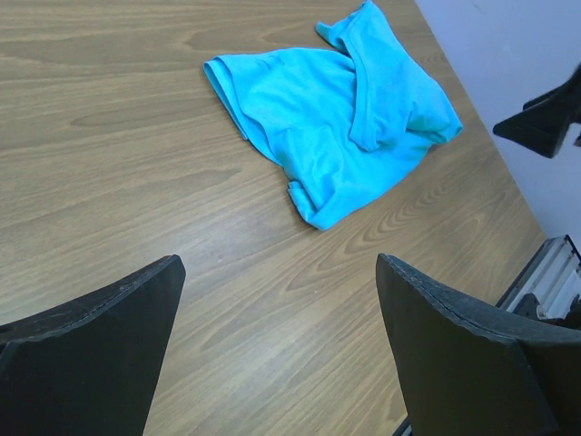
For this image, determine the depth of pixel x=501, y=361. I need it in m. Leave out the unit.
0.063

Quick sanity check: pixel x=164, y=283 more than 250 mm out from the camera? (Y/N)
N.

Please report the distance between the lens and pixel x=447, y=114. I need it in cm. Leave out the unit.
51.9

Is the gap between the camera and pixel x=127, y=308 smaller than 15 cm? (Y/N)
Y.

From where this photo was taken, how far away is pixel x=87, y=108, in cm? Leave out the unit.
30.2

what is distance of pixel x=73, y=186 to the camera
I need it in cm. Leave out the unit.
27.8

